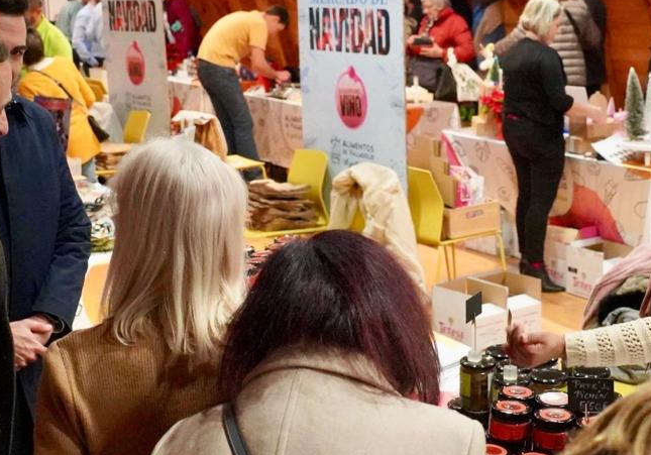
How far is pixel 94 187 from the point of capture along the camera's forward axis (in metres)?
5.52

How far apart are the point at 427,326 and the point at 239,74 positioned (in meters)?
9.09

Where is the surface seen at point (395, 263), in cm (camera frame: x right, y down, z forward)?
(9, 5, 151)

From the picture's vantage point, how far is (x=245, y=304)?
149cm

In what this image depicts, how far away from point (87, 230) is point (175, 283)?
4.11 feet

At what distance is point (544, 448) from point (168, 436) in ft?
3.14

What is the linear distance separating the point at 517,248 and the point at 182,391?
17.4 ft

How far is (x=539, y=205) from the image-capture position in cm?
632

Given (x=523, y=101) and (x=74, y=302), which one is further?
(x=523, y=101)

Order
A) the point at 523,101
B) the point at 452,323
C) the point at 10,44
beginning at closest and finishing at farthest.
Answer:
the point at 10,44 → the point at 452,323 → the point at 523,101

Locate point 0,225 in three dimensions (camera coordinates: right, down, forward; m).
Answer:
(-0.74, 0.00, 2.74)

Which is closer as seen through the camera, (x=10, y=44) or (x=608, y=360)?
(x=608, y=360)

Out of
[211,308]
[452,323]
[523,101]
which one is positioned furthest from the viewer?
[523,101]

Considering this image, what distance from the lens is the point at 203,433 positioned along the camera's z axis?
1410 millimetres

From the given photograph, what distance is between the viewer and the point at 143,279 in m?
1.78

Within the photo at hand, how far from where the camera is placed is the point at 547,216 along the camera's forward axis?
6.36m

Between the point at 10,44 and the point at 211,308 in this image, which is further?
the point at 10,44

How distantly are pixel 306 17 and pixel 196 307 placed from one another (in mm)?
4102

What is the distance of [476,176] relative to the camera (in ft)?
22.6

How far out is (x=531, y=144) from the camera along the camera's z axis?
626 centimetres

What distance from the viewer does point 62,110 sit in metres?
5.81

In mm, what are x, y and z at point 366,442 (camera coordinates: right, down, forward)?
(48, 249, 1335)

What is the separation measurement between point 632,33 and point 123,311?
8.65 m
